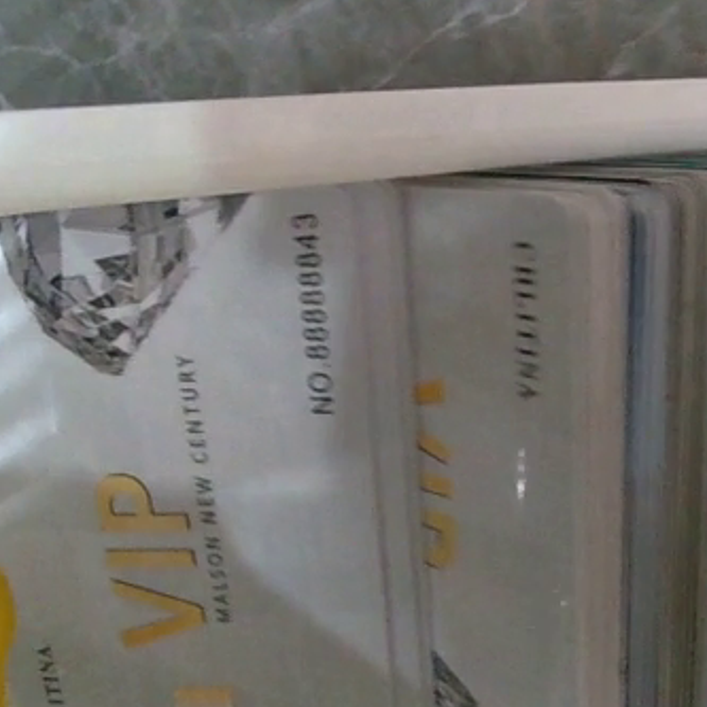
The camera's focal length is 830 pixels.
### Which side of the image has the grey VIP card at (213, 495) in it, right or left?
left

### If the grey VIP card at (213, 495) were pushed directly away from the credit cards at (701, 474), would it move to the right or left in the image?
left

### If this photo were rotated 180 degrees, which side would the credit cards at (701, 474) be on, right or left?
left

